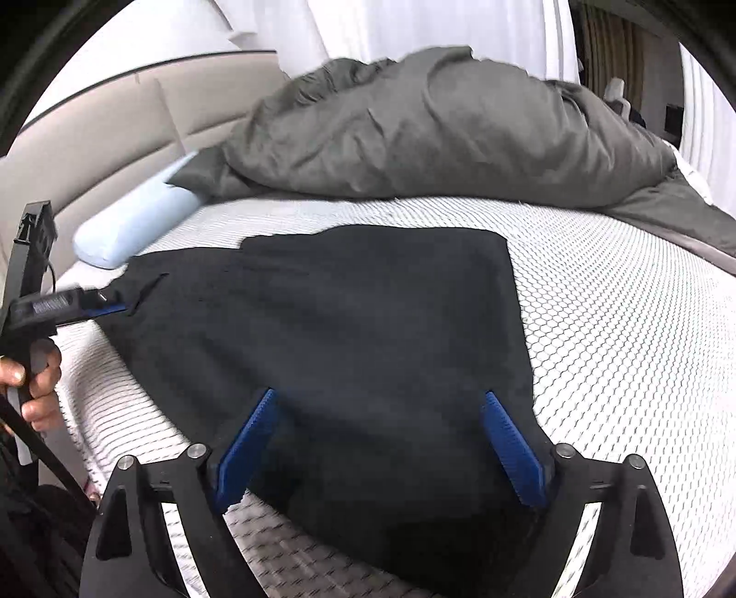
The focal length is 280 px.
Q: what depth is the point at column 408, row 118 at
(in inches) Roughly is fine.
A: 16 inches
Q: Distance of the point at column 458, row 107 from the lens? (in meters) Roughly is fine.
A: 0.37 meters
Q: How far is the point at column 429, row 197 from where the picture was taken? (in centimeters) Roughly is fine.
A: 48 centimeters
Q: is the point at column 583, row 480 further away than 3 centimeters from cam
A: Yes
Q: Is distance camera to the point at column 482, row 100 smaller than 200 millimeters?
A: No
